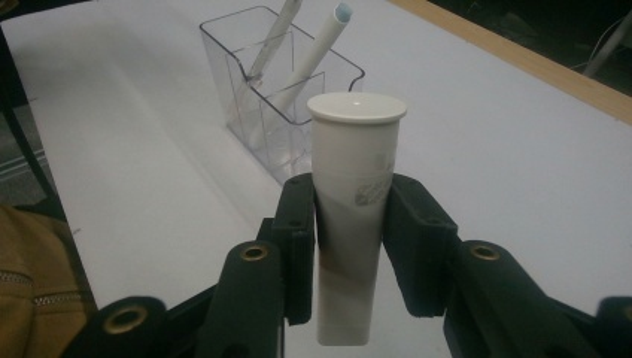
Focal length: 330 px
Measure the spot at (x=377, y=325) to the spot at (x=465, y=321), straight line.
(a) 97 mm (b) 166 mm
b

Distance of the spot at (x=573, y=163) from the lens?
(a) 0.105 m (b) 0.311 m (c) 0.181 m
b

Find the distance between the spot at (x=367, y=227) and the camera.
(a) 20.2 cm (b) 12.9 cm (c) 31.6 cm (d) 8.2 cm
d

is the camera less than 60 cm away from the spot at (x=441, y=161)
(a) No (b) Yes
b

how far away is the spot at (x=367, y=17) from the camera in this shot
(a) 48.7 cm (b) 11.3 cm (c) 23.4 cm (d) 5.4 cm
a

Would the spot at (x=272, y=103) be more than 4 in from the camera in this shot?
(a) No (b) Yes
b

